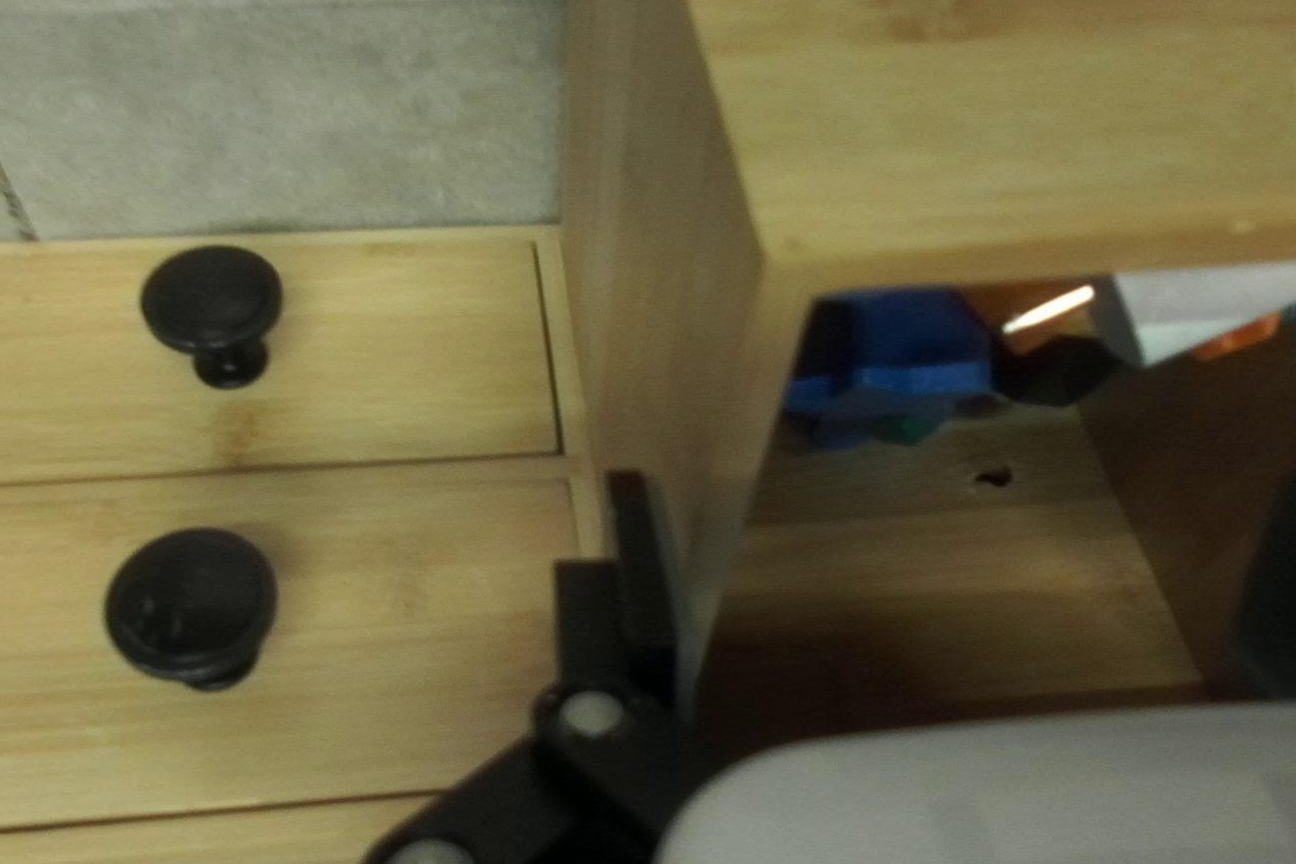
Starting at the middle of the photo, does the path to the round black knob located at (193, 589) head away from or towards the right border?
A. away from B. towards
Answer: A
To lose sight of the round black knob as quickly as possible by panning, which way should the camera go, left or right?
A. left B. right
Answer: B
